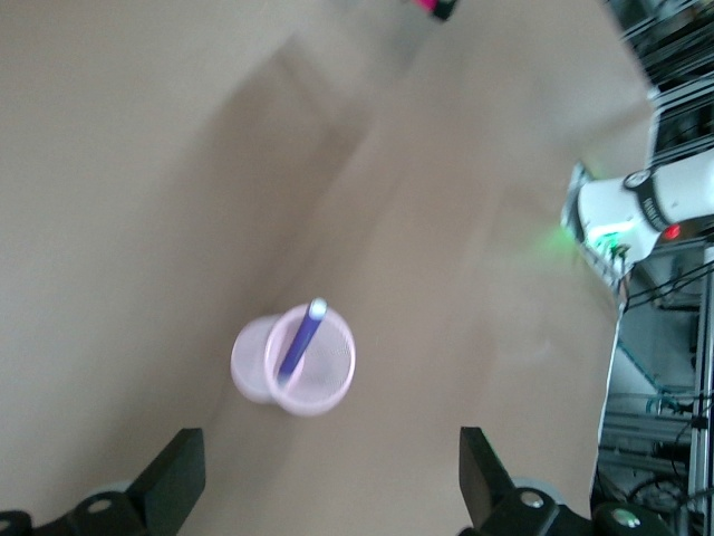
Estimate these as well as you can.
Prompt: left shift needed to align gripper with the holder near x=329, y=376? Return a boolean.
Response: True

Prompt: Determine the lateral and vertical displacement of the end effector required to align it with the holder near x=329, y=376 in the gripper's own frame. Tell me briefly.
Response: The gripper should go 1.9 centimetres left and 5.6 centimetres down.

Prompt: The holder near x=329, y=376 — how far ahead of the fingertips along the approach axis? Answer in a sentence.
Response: The approach depth from the fingertips to the holder near x=329, y=376 is about 23.8 centimetres.

